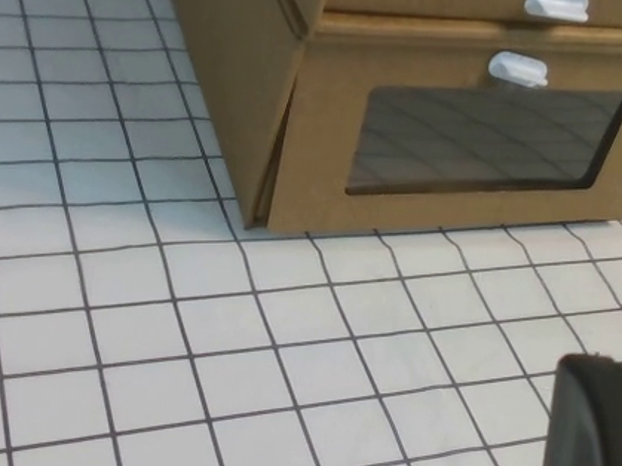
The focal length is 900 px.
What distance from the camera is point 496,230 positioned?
23.96 inches

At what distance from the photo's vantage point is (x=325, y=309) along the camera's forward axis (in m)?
0.520

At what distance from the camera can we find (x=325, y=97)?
0.486m

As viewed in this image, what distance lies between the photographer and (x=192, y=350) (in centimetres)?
47.5

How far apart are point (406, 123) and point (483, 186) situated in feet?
0.289

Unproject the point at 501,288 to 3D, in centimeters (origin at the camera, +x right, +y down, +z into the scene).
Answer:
(11.9, 3.5, 56.9)

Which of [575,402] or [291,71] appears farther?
[291,71]

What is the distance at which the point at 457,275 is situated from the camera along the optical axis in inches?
22.39

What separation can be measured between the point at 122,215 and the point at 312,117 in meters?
0.130

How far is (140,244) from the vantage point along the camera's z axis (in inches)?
20.43

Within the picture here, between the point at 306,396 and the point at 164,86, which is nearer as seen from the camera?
the point at 306,396

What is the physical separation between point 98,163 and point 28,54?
4.61 inches

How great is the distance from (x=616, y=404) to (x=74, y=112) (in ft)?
1.736

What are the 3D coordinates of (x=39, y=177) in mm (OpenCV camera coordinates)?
(-163, -33, 536)

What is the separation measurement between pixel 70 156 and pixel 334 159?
6.58 inches

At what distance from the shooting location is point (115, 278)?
49.6cm

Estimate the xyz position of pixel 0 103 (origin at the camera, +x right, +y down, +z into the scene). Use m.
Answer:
(-0.199, -0.083, 0.574)

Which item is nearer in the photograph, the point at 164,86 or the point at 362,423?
the point at 362,423

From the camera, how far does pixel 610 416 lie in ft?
0.322

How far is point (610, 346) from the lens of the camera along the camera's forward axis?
558 mm

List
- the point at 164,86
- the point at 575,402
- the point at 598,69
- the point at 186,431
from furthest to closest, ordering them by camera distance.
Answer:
1. the point at 164,86
2. the point at 598,69
3. the point at 186,431
4. the point at 575,402

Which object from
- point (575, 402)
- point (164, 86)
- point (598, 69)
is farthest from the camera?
point (164, 86)

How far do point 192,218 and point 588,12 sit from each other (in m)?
0.255
